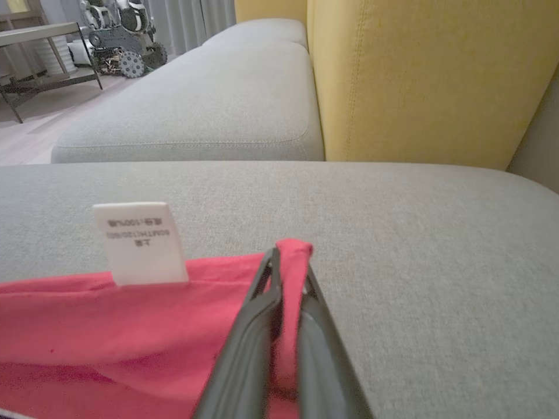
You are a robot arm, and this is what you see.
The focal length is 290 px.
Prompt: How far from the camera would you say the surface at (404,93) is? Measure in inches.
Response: 16.7 inches.

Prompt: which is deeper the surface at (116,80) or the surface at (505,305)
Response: the surface at (116,80)

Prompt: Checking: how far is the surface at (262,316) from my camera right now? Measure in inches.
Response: That's 2.9 inches.

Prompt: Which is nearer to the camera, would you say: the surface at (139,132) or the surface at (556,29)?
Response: Going with the surface at (556,29).

